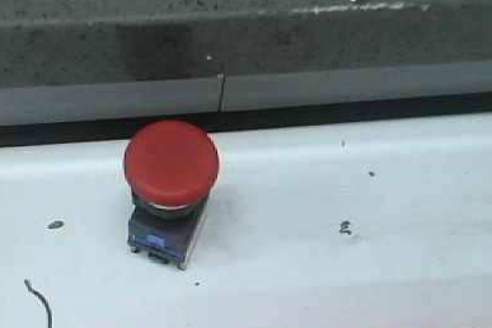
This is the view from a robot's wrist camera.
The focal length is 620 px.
To grasp the red button, the gripper must open about 36 millimetres.
